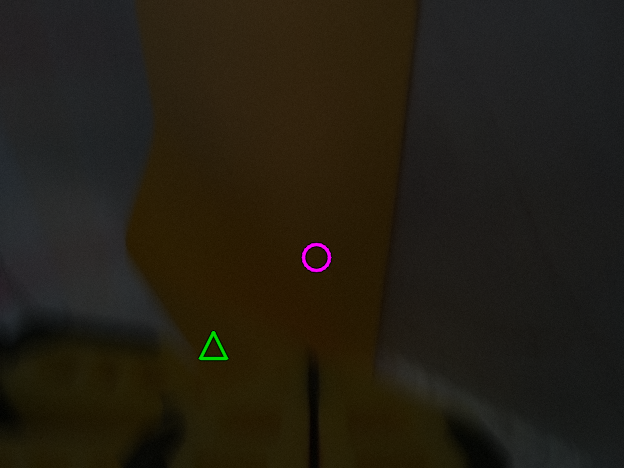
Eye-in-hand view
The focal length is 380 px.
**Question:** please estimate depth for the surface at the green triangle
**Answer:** 0.120m

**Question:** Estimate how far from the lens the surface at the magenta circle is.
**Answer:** 0.099m

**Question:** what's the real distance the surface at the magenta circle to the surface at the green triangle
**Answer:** 0.047m

